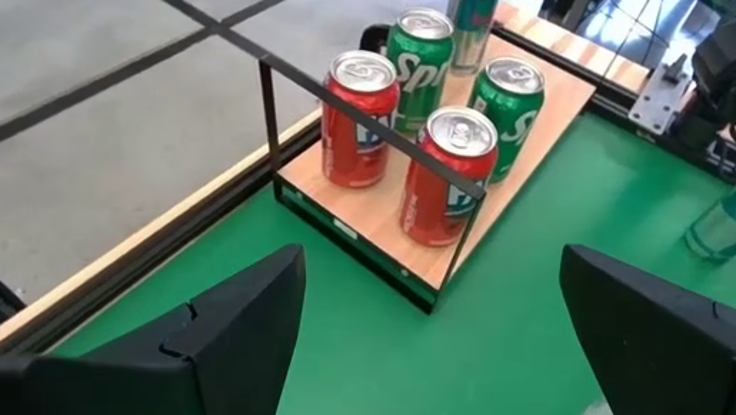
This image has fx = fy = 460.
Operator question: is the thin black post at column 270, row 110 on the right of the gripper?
No

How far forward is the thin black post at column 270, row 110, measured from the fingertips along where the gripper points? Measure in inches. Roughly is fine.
Approximately 12 inches

